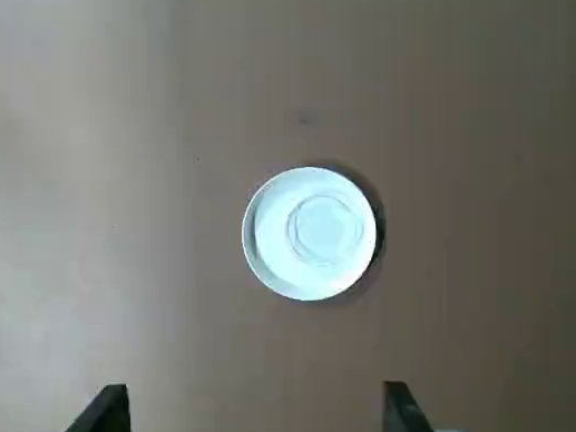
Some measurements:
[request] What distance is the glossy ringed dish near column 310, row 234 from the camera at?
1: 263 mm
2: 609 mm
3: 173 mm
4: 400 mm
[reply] 2: 609 mm
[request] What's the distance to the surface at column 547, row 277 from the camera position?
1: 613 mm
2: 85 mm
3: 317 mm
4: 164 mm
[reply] 1: 613 mm
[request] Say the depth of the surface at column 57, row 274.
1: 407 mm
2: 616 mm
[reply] 2: 616 mm
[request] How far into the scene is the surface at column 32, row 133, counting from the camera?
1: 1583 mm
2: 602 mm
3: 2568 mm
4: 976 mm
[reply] 2: 602 mm
